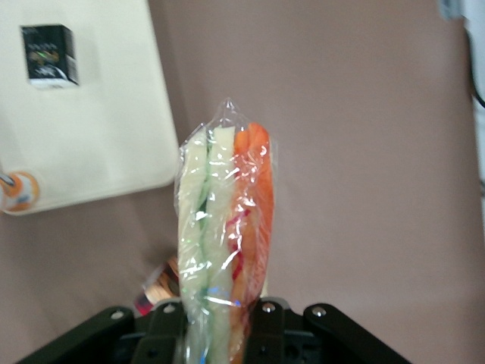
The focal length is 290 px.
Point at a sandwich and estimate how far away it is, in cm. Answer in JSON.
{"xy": [225, 234], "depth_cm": 12.0}
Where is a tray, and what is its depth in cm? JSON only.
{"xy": [98, 136], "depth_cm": 41.0}
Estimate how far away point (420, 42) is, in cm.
42.4
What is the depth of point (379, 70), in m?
0.425
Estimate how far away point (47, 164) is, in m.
0.410
